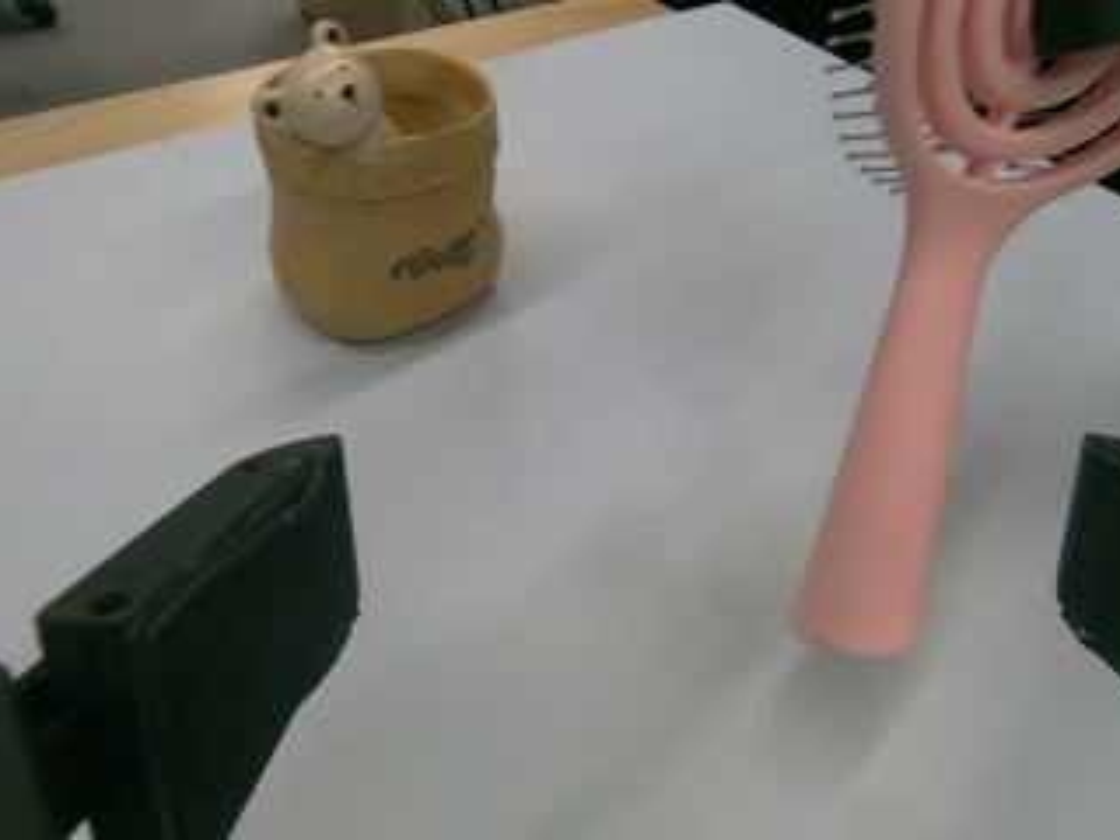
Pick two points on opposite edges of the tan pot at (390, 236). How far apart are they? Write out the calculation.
Actual size ≈ 7.1 cm
Edges: (274, 199), (491, 187)
Size in pixels = √((491 − 274)² + (199 − 187)²) = 217 px
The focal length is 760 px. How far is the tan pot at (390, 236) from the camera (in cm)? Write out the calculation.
Distance from the camera = focal length × actual size ÷ size in pixels = 760 × 7.1 ÷ 217 = 24.9 cm
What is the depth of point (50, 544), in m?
0.213
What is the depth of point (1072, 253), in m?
0.383
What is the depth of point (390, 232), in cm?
24.9
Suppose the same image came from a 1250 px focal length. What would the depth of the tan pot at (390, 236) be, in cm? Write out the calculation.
Distance from the camera = focal length × actual size ÷ size in pixels = 1250 × 7.1 ÷ 217 = 40.9 cm
